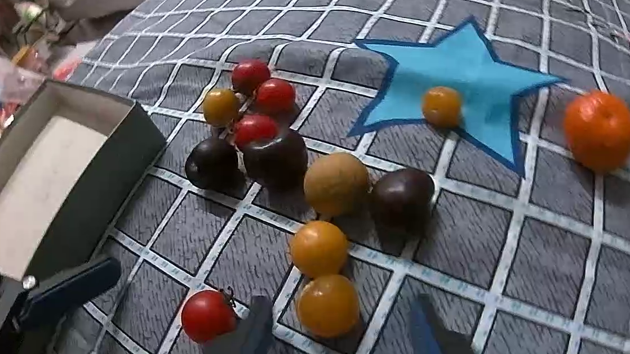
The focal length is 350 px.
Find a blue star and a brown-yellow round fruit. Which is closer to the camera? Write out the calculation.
Blue star: pixel (462, 60), depth ~ 18.0 cm
Brown-yellow round fruit: pixel (337, 180), depth ~ 13.4 cm
Compare the depths: 13.4 < 18.0
Closer to the camera: brown-yellow round fruit
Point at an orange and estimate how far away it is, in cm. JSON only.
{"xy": [600, 126], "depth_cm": 11.7}
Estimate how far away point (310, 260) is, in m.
0.127
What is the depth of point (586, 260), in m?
0.120
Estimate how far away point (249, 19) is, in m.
0.244
